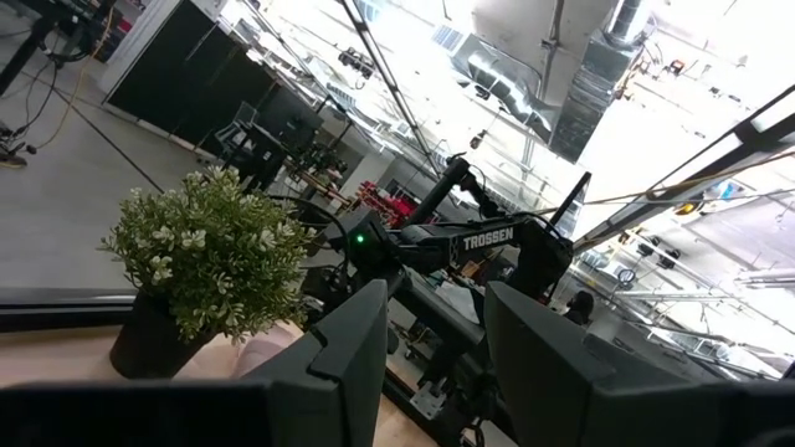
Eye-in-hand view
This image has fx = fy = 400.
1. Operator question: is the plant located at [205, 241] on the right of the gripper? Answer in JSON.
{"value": false}
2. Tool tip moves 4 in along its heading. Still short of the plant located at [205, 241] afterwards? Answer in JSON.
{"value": true}
